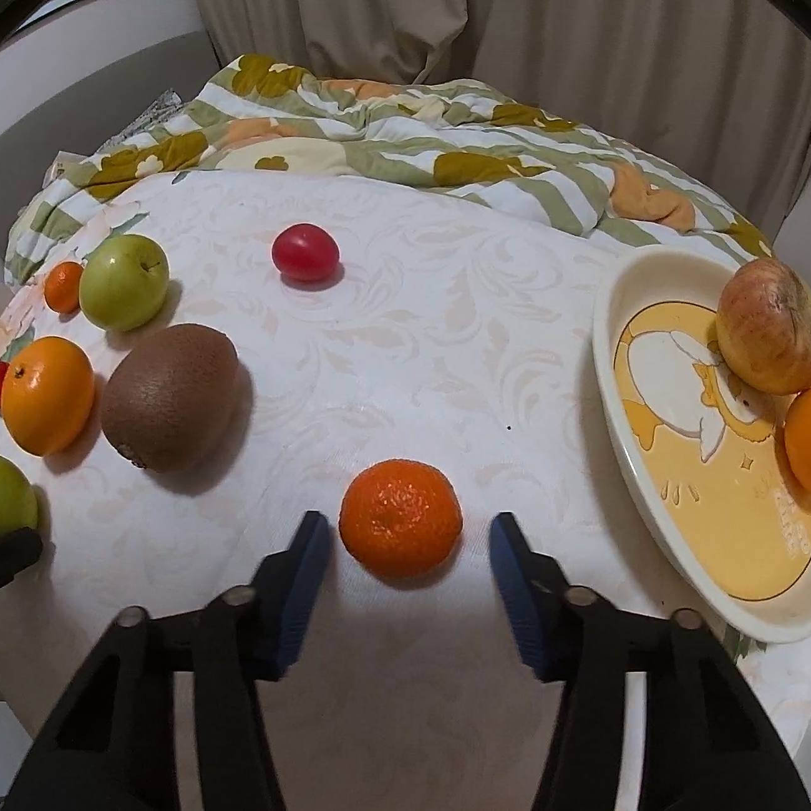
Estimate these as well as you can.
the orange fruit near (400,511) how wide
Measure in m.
Approximately 0.034m.

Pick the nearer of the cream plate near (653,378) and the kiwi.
The kiwi.

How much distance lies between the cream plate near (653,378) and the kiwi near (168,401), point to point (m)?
Approximately 0.194m.

